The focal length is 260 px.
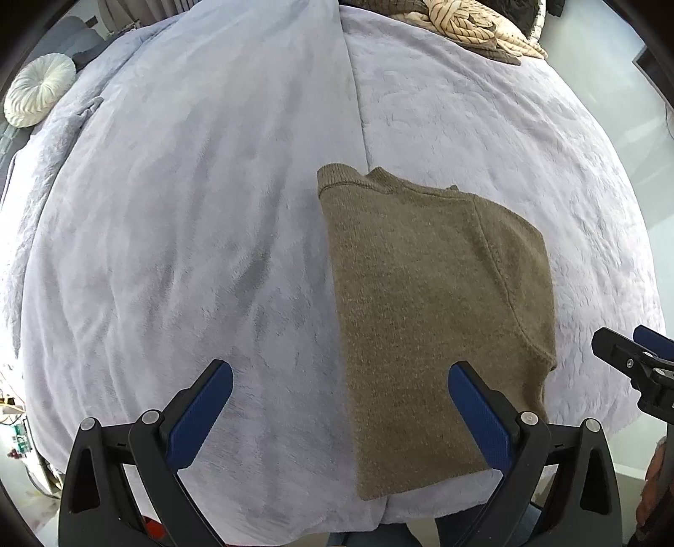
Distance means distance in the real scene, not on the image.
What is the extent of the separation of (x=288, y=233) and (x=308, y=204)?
3.4 centimetres

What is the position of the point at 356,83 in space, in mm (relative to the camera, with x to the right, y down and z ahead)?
(24, -279, 277)

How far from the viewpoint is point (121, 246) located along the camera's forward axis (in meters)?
0.204

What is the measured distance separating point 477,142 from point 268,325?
31.3 centimetres

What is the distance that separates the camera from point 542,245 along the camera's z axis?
0.226 m

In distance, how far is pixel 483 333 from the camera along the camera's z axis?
0.193 meters

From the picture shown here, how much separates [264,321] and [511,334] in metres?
0.216

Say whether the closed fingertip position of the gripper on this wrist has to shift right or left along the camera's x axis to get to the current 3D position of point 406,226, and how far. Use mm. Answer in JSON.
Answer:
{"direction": "right", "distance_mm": 60}

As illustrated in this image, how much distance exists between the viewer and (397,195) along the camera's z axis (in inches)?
9.15

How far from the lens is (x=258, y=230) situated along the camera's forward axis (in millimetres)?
222

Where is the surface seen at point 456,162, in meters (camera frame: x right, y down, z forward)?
(0.132, -0.138, 0.246)

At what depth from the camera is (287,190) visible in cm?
23.1

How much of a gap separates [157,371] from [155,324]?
4.5 cm

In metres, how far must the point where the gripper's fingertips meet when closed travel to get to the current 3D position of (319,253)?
0.110

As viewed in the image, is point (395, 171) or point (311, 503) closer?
point (311, 503)

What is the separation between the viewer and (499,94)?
26.3 centimetres

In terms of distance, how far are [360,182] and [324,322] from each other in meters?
0.129

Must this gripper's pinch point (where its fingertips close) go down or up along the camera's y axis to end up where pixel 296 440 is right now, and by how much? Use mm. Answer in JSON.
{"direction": "down", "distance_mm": 93}

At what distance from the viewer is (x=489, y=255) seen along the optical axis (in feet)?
0.687

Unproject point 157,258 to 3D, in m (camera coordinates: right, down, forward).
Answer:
(-0.174, -0.027, 0.206)

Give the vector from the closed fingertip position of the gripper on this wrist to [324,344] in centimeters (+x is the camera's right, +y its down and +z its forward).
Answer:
(-1.1, 1.2, 7.4)

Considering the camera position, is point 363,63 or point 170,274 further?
point 363,63

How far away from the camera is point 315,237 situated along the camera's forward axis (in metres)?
0.223

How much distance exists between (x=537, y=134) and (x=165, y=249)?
509 millimetres
